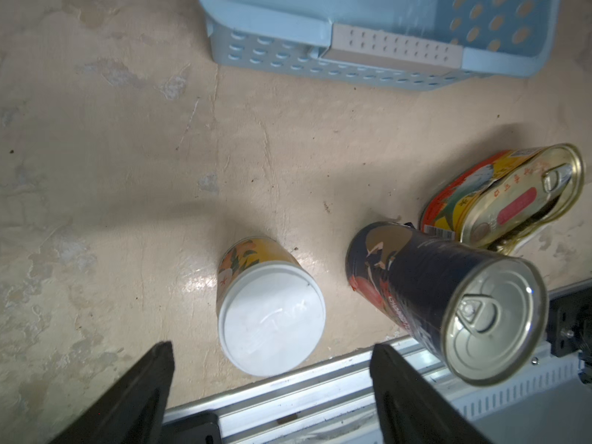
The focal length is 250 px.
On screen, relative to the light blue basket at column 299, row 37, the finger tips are lower.
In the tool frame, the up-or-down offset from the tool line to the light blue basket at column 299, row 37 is 4.2 in up.
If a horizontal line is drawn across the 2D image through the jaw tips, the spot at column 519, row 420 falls below it.
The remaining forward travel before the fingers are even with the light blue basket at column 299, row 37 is 3.1 in.
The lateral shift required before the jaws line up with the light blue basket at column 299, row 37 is 0.4 in right.
